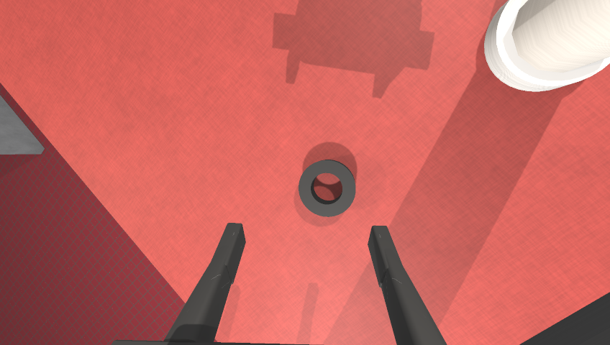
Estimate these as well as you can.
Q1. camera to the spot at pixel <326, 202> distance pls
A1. 0.233 m

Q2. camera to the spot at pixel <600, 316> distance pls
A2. 0.397 m

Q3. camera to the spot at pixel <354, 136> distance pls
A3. 0.231 m

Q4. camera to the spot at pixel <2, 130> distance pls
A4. 1.197 m

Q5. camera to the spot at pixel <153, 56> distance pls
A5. 0.269 m

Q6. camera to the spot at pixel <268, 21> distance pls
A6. 0.238 m

